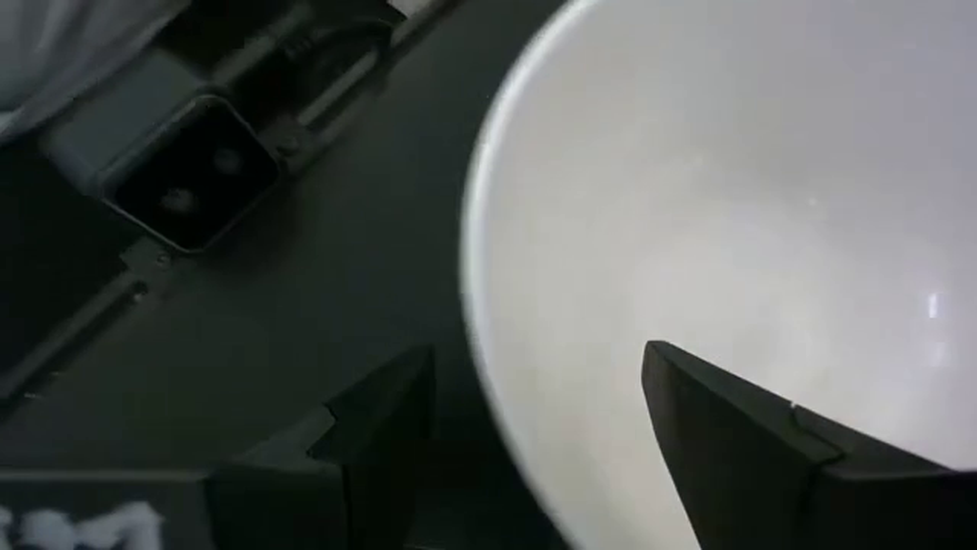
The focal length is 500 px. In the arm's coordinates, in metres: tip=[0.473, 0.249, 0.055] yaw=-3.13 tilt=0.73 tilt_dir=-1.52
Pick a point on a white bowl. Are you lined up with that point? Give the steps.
White bowl: at (721, 203)
Where the gripper would land if it went straight down: (529, 394)
Error right in the picture ≈ 0.058 m
Error up in the picture ≈ 0.052 m
Picture right, in the arm's axes = (cos(yaw), sin(yaw)) = (cos(-3.13), sin(-3.13)) = (-1.000, -0.012)
Picture up, in the arm's axes = (-sin(yaw), cos(yaw)) = (0.012, -1.000)
Move = error right × picture right + error up × picture up = 0.058 × (-1.000, -0.012) + 0.052 × (0.012, -1.000) = (-0.057, -0.053) m
New position = tip + move = (0.473, 0.249) + (-0.057, -0.053) = (0.416, 0.196) m
Distance to move = √((-0.057)² + (-0.053)²) = 0.078 m
Lined up (within 0.02 m)? 0.078 ≥ 0.02, so no
